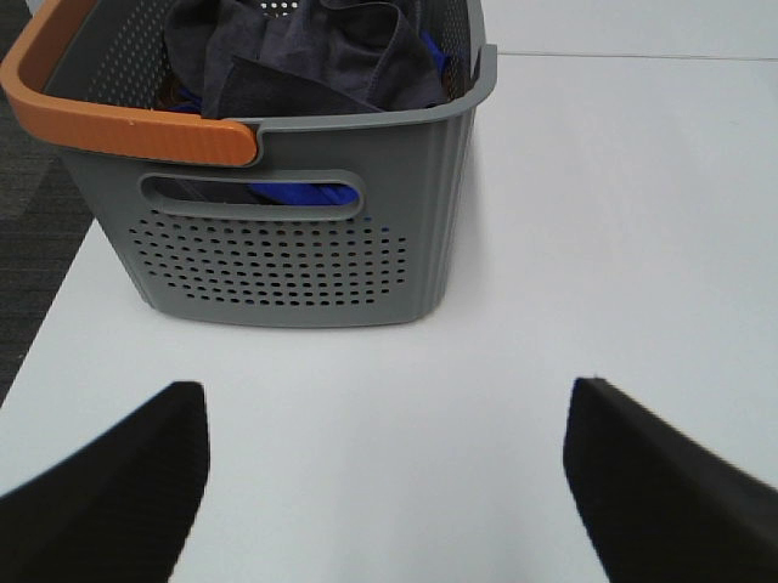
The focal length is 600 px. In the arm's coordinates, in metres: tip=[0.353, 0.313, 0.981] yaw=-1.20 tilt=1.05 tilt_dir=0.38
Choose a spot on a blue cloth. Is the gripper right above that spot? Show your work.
Blue cloth: pixel (305, 193)
Spot straight below the gripper: below the image
Error right in the image ≈ -0.058 m
Error up in the image ≈ 0.266 m
Image right, in the arm's axes = (cos(yaw), sin(yaw)) = (cos(-1.20), sin(-1.20)) = (0.362, -0.932)
Image up, in the arm's axes = (-sin(yaw), cos(yaw)) = (0.932, 0.362)
Move = error right · image right + error up · image up = -0.058 · (0.362, -0.932) + 0.266 · (0.932, 0.362) = (0.227, 0.150) m
Target = tip + move = (0.353, 0.313) + (0.227, 0.150) = (0.580, 0.463) m
Distance to move = √(0.227² + 0.150²) = 0.272 m
Lined up (within 0.02 m)? 0.272 ≥ 0.02, so no
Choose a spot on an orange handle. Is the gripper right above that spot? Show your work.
Orange handle: pixel (116, 122)
Spot straight below the gripper: below the image
Error right in the image ≈ -0.128 m
Error up in the image ≈ 0.182 m
Image right, in the arm's axes = (cos(yaw), sin(yaw)) = (cos(-1.20), sin(-1.20)) = (0.362, -0.932)
Image up, in the arm's axes = (-sin(yaw), cos(yaw)) = (0.932, 0.362)
Move = error right · image right + error up · image up = -0.128 · (0.362, -0.932) + 0.182 · (0.932, 0.362) = (0.123, 0.185) m
Target = tip + move = (0.353, 0.313) + (0.123, 0.185) = (0.476, 0.498) m
Distance to move = √(0.123² + 0.185²) = 0.222 m
Lined up (within 0.02 m)? 0.222 ≥ 0.02, so no
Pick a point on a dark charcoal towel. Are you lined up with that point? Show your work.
Dark charcoal towel: pixel (305, 55)
Spot straight below the gripper: below the image
Error right in the image ≈ -0.066 m
Error up in the image ≈ 0.397 m
Image right, in the arm's axes = (cos(yaw), sin(yaw)) = (cos(-1.20), sin(-1.20)) = (0.362, -0.932)
Image up, in the arm's axes = (-sin(yaw), cos(yaw)) = (0.932, 0.362)
Move = error right · image right + error up · image up = -0.066 · (0.362, -0.932) + 0.397 · (0.932, 0.362) = (0.346, 0.205) m
Target = tip + move = (0.353, 0.313) + (0.346, 0.205) = (0.699, 0.518) m
Distance to move = √(0.346² + 0.205²) = 0.402 m
Lined up (within 0.02 m)? 0.402 ≥ 0.02, so no
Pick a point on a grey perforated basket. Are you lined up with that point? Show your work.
Grey perforated basket: pixel (293, 260)
Spot straight below the gripper: below the image
Error right in the image ≈ -0.057 m
Error up in the image ≈ 0.184 m
Image right, in the arm's axes = (cos(yaw), sin(yaw)) = (cos(-1.20), sin(-1.20)) = (0.362, -0.932)
Image up, in the arm's axes = (-sin(yaw), cos(yaw)) = (0.932, 0.362)
Move = error right · image right + error up · image up = -0.057 · (0.362, -0.932) + 0.184 · (0.932, 0.362) = (0.151, 0.120) m
Target = tip + move = (0.353, 0.313) + (0.151, 0.120) = (0.504, 0.433) m
Distance to move = √(0.151² + 0.120²) = 0.193 m
Lined up (within 0.02 m)? 0.193 ≥ 0.02, so no
